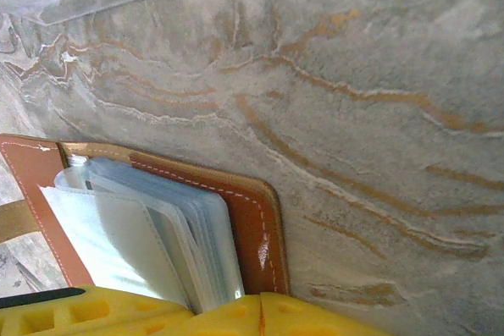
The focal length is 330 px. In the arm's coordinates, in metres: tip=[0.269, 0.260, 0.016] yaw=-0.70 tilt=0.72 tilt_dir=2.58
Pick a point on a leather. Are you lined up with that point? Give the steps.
Leather: pixel (252, 200)
Spot straight below the gripper: (272, 299)
Error right in the picture ~ -0.004 m
Error up in the picture ~ 0.034 m
Picture right, in the arm's axes = (cos(yaw), sin(yaw)) = (cos(-0.70), sin(-0.70)) = (0.765, -0.644)
Picture up, in the arm's axes = (-sin(yaw), cos(yaw)) = (0.644, 0.765)
Move = error right * picture right + error up * picture up = -0.004 * (0.765, -0.644) + 0.034 * (0.644, 0.765) = (0.019, 0.029) m
Target = tip + move = (0.269, 0.260) + (0.019, 0.029) = (0.288, 0.289) m
Length of the move = sqrt(0.019**2 + 0.029**2) = 0.035 m
Lined up (within 0.02 m)? 0.035 >= 0.02, so no
